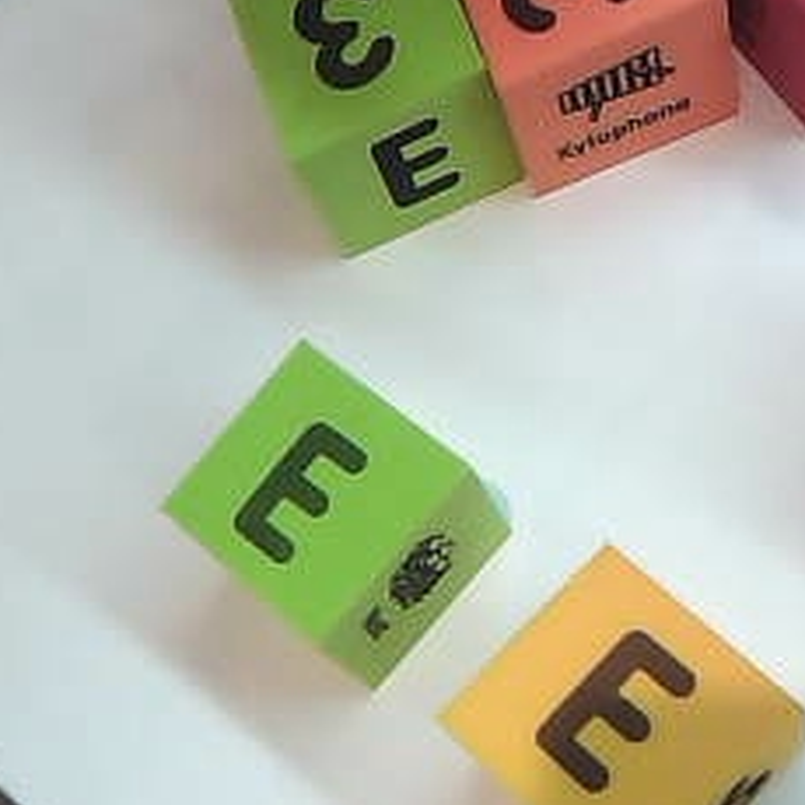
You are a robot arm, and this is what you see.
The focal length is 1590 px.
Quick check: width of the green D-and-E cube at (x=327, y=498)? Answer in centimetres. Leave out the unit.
6.6
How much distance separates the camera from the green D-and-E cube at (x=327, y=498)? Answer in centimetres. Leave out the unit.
34.1
